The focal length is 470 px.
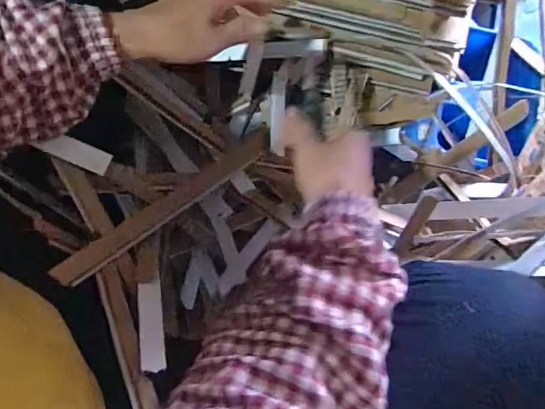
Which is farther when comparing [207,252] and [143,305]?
[207,252]

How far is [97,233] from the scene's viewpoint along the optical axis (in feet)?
1.273

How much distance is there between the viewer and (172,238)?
50.3 centimetres

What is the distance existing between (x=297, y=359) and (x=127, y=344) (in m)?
0.162

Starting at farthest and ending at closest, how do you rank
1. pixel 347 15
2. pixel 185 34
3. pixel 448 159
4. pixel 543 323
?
pixel 448 159 → pixel 347 15 → pixel 185 34 → pixel 543 323

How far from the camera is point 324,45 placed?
1.725 feet

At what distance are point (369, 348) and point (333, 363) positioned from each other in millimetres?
22

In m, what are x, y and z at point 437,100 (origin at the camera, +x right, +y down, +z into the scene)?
(0.191, -0.120, 0.538)

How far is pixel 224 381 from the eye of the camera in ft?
0.888

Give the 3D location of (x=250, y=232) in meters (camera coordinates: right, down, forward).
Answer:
(-0.026, 0.033, 0.555)

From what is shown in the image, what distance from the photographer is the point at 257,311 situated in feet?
0.995

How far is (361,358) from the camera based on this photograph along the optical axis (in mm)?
267

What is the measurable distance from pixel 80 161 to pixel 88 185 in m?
0.030

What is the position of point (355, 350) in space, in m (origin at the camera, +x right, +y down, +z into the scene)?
(0.047, 0.083, 0.265)

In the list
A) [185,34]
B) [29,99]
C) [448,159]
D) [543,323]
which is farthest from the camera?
[448,159]

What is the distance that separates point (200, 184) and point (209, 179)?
0.040 ft

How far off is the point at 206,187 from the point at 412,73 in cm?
27.9

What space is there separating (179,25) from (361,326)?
0.871 ft

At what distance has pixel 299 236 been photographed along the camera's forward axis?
12.20 inches

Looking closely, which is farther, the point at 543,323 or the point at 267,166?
the point at 267,166

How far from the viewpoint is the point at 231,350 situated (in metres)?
0.291

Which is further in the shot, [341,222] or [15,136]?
[15,136]

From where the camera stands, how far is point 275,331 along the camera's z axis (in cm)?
28.0
